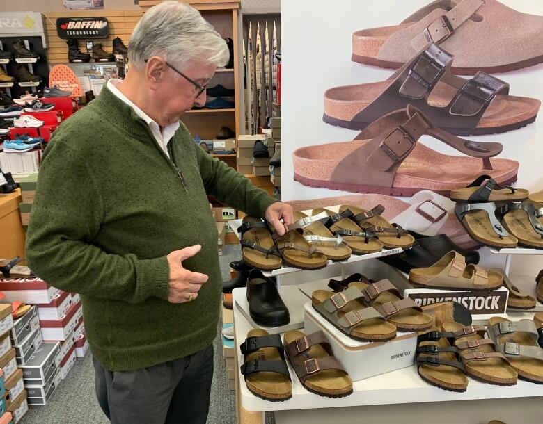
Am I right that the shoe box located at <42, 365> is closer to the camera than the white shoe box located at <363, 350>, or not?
no
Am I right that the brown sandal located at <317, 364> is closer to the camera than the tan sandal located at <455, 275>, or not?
yes
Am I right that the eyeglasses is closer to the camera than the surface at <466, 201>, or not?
yes
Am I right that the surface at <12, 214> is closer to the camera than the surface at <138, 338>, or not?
no
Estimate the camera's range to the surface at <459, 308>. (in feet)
Close to 5.3 ft.
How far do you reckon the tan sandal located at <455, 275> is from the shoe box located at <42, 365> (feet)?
4.5 ft
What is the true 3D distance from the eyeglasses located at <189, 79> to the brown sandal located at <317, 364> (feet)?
Around 2.3 ft, point to point.
